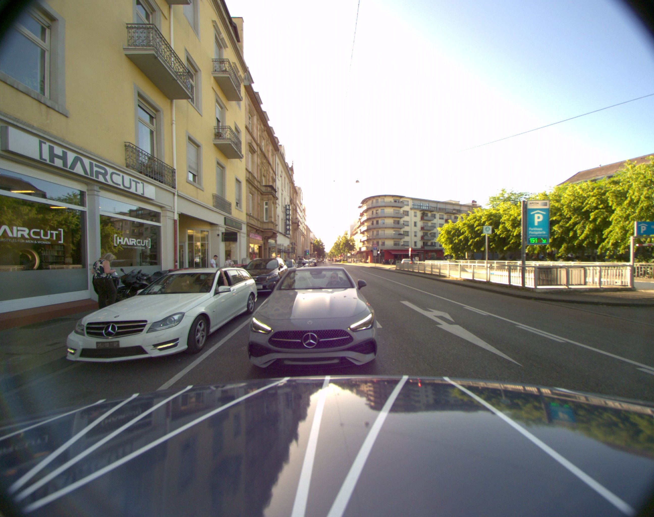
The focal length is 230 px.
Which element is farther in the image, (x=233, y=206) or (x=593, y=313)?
(x=233, y=206)

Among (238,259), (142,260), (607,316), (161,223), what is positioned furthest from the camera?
(238,259)

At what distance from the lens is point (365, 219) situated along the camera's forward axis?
214 feet

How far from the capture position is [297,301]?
3889 mm

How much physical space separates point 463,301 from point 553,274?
14.1 ft

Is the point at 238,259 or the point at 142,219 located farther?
the point at 238,259

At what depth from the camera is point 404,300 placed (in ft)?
29.2

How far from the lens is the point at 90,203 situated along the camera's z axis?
6.56 meters

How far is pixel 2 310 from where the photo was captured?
16.1 feet

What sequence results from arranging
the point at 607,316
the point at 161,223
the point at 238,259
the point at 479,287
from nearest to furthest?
the point at 607,316
the point at 161,223
the point at 479,287
the point at 238,259

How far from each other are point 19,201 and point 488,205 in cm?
5401

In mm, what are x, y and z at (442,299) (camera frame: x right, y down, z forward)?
(4570, 1529, 9191)

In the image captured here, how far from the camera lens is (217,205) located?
46.2 ft

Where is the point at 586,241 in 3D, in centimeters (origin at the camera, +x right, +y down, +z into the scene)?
(1987, -148, 1772)

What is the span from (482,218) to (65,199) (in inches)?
1379

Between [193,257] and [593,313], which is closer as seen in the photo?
[593,313]

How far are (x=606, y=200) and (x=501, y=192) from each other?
27.9m

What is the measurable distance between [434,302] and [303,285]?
5.64 metres

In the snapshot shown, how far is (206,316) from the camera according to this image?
169 inches

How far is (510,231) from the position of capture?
2480 cm

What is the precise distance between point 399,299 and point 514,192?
49620 mm

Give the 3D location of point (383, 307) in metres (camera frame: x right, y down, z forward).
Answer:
(1.85, 1.56, 7.75)

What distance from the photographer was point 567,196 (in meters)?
18.6
